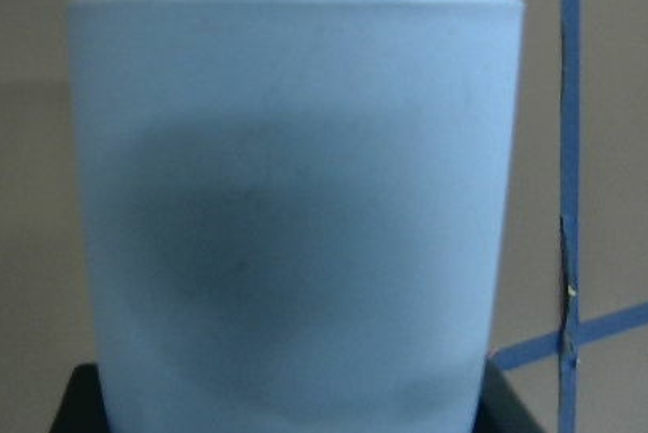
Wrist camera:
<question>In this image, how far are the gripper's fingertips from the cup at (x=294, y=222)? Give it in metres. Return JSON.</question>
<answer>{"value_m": 0.081}</answer>
